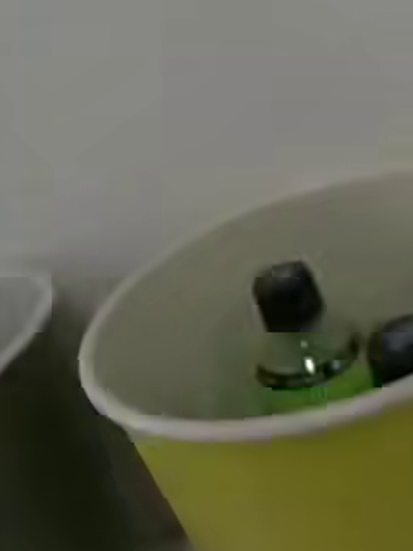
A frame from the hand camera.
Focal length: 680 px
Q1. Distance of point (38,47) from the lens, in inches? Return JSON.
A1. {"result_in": 14.0}

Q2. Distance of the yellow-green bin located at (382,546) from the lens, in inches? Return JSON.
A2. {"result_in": 8.9}

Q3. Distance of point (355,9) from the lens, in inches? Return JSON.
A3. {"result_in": 12.5}

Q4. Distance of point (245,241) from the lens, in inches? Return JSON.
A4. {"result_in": 14.5}

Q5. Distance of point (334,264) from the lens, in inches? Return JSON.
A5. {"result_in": 14.3}

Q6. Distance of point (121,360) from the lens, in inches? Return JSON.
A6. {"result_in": 12.1}

